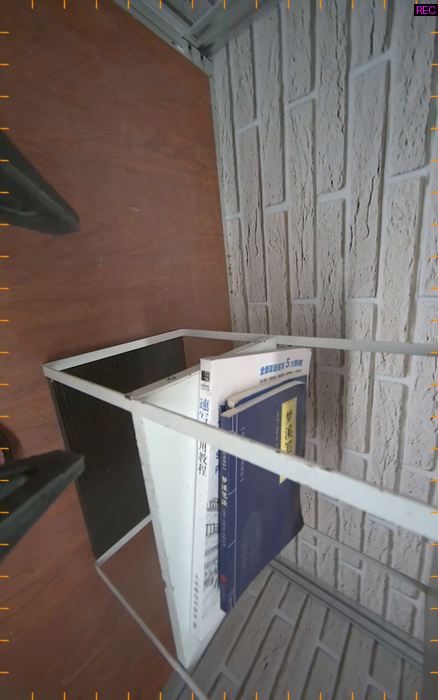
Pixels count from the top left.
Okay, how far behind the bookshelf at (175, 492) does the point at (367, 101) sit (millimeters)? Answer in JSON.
{"result_mm": 149}

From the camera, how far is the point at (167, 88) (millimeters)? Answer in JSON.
{"result_mm": 367}

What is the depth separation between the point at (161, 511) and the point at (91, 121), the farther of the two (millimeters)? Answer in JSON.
{"result_mm": 103}

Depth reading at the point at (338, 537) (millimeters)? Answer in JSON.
{"result_mm": 545}

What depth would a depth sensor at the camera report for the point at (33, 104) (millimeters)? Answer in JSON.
{"result_mm": 250}

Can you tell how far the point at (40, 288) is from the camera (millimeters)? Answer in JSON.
{"result_mm": 270}

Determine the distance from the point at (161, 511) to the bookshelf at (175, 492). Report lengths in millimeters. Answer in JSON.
{"result_mm": 16}

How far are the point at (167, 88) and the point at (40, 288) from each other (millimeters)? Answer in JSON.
{"result_mm": 358}

